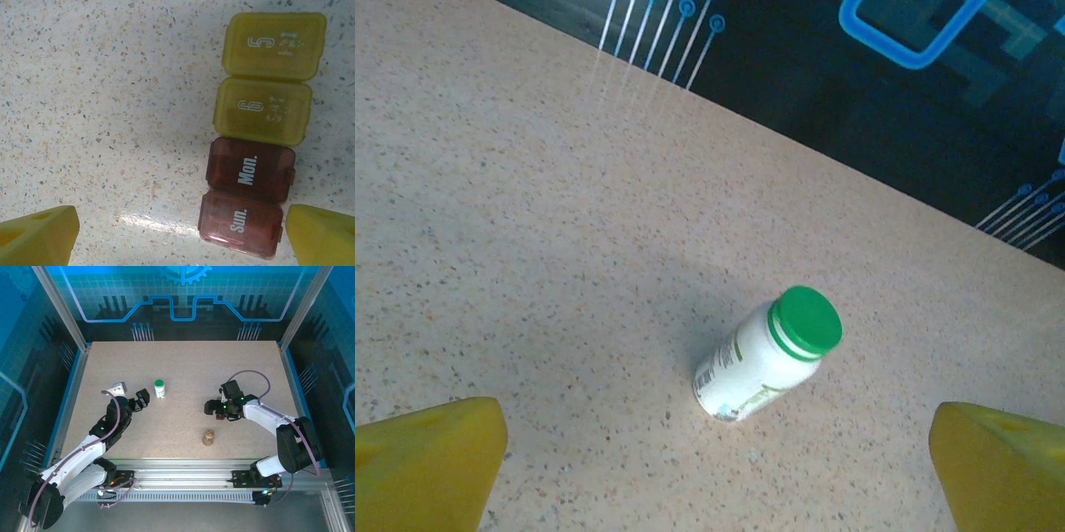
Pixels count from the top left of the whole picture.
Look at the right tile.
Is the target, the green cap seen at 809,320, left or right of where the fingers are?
It's right for the green cap seen at 809,320.

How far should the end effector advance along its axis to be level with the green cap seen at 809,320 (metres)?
Around 0.125 metres forward.

